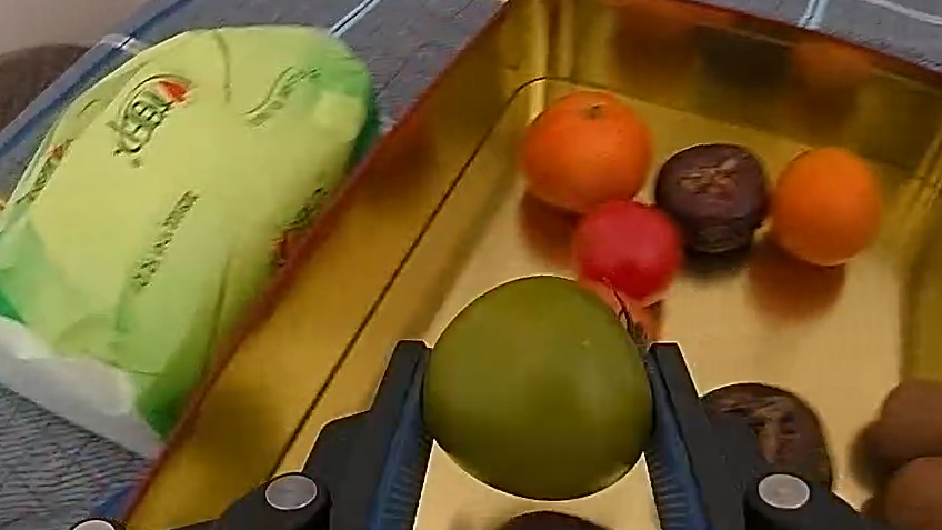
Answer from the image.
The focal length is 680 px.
> If each half of the frame held a separate inventory, which half's inventory, right or left, would contain the green plastic packet seen at <163, 201>? Format: JSON
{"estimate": "left"}
> If a robot told to pick up whichever of the green plastic packet seen at <163, 201> or the green fruit seen at <540, 402> is on the left grabbed the wrong one, which did it grab? Format: JSON
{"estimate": "the green fruit"}
> If the photo is trimmed a little at a time from the top, which of the green fruit seen at <540, 402> or the green plastic packet seen at <163, 201> gets cut off first? Format: JSON
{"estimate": "the green plastic packet"}
> If a level laser beam moves downward across the image from its top, which of the green plastic packet seen at <163, 201> or the green fruit seen at <540, 402> does it cross first? Format: JSON
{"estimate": "the green plastic packet"}
